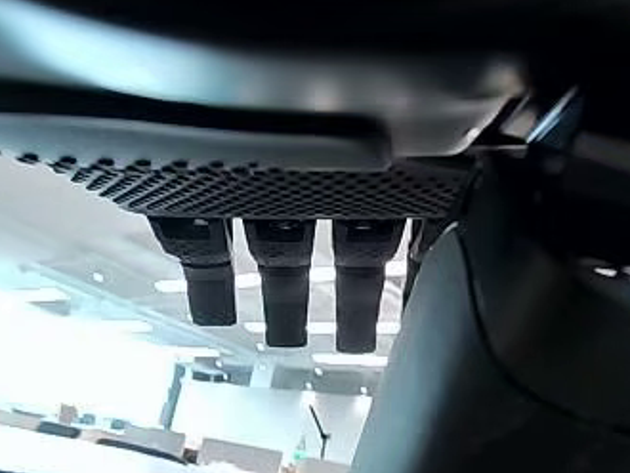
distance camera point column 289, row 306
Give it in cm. 17.6 centimeters
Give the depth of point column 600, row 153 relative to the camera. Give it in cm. 5.1 centimeters
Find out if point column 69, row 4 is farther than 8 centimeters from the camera nope
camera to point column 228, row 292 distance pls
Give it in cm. 16.9 centimeters
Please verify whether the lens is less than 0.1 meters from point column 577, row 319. yep
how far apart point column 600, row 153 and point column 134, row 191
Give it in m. 0.071 meters
